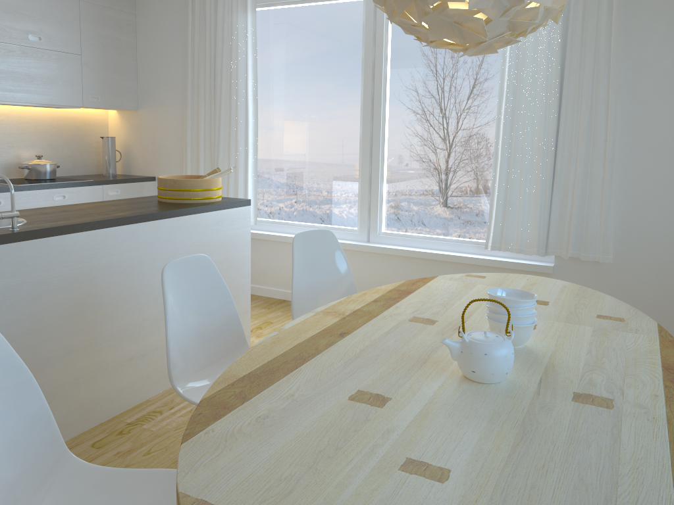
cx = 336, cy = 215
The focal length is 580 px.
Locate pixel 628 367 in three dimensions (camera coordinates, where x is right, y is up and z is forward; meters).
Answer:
(0.81, -0.42, 1.62)

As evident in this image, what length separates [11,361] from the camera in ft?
4.56

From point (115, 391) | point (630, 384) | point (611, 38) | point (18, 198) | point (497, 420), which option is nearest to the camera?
point (497, 420)

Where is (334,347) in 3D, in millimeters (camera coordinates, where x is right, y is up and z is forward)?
(-7, -389, 1720)

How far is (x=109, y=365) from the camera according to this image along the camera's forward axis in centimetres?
273

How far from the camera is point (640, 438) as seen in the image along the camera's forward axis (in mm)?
1229

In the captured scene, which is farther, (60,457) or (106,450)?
(106,450)

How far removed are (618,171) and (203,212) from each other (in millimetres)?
2511

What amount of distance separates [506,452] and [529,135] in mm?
2877

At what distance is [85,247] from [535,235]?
2.63 meters

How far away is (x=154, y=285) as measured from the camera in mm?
2943

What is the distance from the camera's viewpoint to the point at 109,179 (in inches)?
194

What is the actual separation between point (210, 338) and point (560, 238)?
246 centimetres

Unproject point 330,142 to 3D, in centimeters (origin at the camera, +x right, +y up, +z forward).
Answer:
(-5, 58, 458)

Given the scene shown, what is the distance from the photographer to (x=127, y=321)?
2802 millimetres

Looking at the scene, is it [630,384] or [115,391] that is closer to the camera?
[630,384]

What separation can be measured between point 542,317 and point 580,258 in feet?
5.86

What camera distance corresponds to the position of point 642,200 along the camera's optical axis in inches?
140

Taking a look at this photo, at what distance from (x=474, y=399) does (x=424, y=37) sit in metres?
1.00

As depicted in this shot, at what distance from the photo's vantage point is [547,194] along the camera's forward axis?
368 centimetres

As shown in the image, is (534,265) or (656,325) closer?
(656,325)

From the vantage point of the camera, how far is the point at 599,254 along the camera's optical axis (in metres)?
3.61

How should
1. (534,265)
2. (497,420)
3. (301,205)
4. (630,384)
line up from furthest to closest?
1. (301,205)
2. (534,265)
3. (630,384)
4. (497,420)
